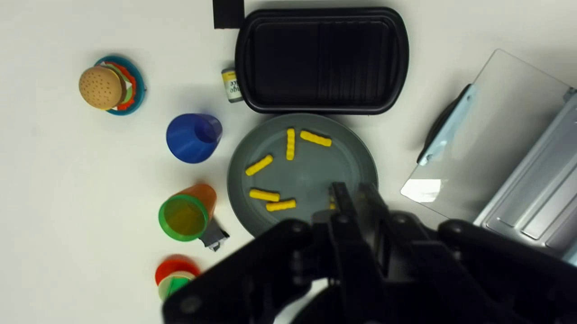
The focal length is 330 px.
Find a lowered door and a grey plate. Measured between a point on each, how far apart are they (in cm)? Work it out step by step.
Lowered door: pixel (487, 140), depth ≈ 53.2 cm
Grey plate: pixel (315, 171), depth ≈ 57.2 cm
Gap across the image ≈ 27.7 cm
Depth gap = 57.2 - 53.2 = 4.0 cm
Distance = √(gap across the image² + depth gap²) = √(27.7² + 4.0²) = 28.0 cm
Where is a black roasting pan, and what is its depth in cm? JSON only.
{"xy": [288, 59], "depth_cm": 52.7}
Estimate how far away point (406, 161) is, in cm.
55.7
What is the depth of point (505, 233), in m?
0.47
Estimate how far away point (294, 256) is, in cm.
11.4
